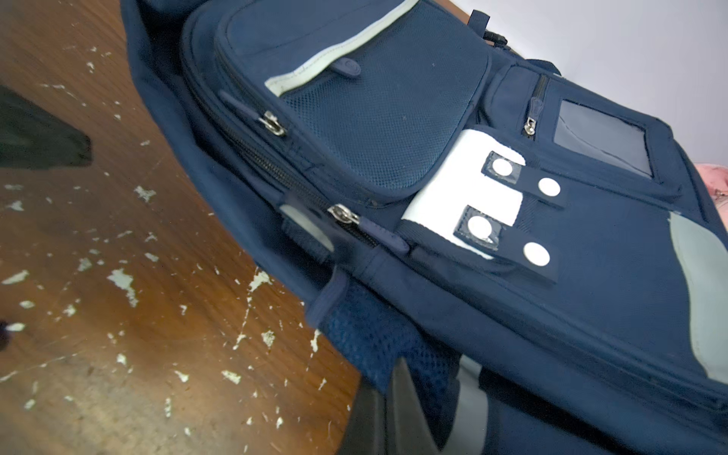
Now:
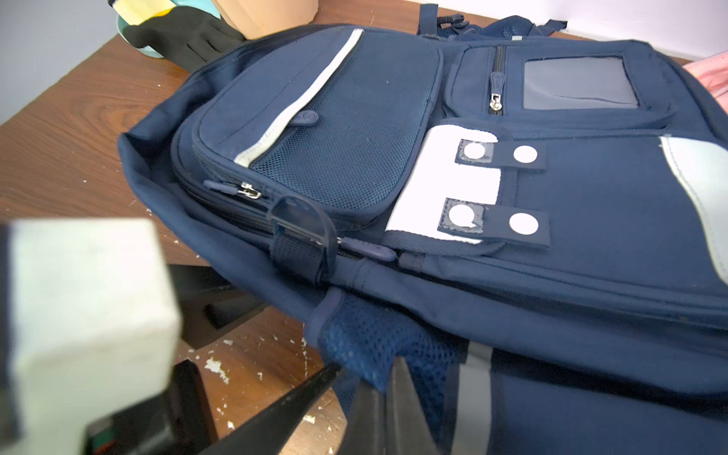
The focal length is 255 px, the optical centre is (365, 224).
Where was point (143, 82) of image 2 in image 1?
out of view
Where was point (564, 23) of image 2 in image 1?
hidden
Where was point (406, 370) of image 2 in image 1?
on the gripper
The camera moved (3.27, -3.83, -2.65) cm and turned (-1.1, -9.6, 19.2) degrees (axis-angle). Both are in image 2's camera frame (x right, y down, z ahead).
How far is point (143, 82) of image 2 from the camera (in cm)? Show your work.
In image 1: out of view, so can't triangulate
Depth by eye ~ 47.0 cm
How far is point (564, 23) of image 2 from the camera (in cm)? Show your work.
In image 1: hidden, so can't triangulate
Depth by eye ~ 38.2 cm
